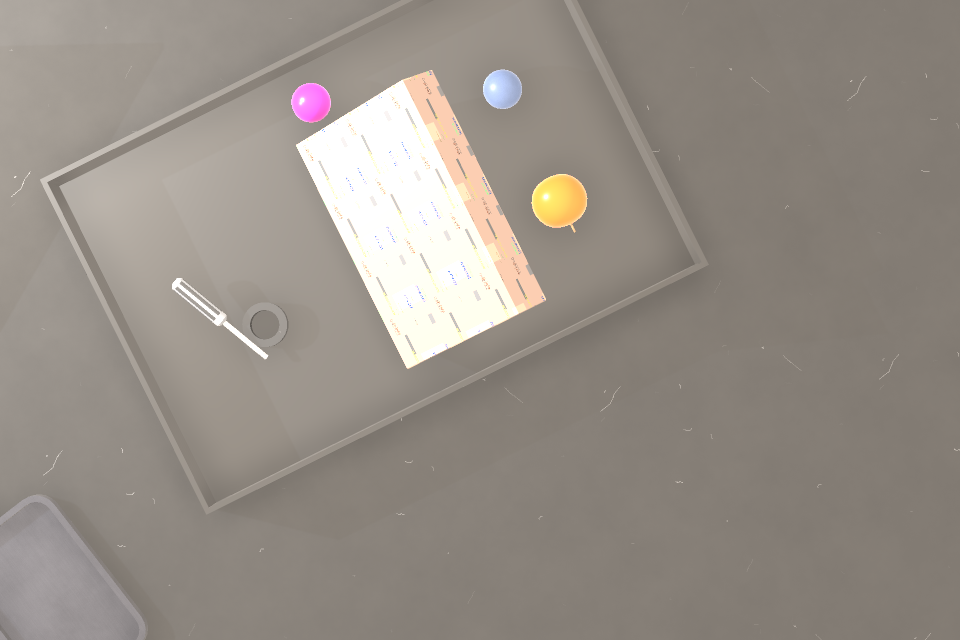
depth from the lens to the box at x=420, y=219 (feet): 8.0
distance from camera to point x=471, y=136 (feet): 8.3
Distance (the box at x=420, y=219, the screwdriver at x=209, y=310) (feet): 0.9
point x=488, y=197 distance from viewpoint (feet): 7.9
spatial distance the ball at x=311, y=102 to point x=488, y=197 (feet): 0.8
